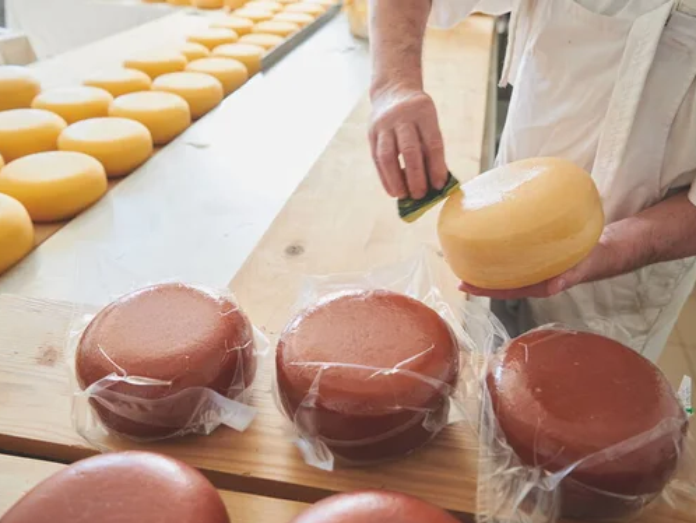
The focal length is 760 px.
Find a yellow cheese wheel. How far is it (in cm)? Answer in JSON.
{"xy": [520, 223], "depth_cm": 96.6}
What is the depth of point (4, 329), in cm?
111.2
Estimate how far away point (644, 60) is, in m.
1.15
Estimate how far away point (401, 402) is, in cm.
85.6
